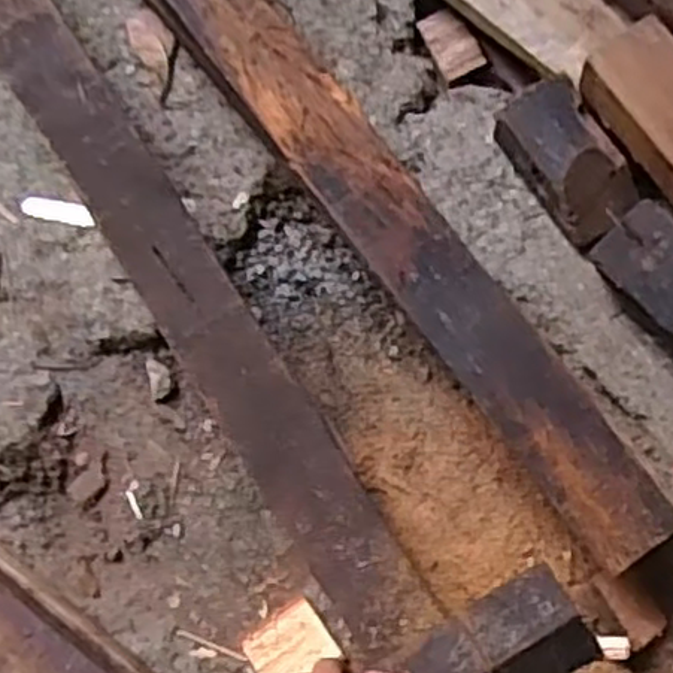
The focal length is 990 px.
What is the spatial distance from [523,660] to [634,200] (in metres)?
0.37

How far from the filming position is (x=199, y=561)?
29.80 inches

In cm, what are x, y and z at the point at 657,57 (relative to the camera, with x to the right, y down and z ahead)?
(22.7, -19.2, 71.9)

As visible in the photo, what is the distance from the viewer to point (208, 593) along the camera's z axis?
0.75m

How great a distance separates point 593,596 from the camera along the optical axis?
65.8cm

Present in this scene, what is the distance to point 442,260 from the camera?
67.1cm

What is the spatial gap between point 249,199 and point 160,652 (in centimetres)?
35.8

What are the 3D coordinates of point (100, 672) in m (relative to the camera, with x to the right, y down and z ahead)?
(-0.155, 0.221, 0.637)

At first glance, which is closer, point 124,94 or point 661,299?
point 661,299

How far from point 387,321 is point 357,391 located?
0.200 ft

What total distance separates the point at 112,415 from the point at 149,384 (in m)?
0.04

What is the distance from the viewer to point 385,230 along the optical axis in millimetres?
685

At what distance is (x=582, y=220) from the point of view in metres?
0.73

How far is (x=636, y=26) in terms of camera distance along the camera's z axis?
2.419 ft

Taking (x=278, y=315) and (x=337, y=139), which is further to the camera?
(x=278, y=315)

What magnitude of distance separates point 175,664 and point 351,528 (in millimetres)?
201

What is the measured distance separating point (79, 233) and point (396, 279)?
0.928ft

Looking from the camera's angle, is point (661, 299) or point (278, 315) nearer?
point (661, 299)

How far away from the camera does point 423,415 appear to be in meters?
0.75

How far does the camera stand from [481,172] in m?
0.78

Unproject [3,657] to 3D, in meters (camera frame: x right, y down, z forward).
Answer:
(-0.220, 0.214, 0.652)
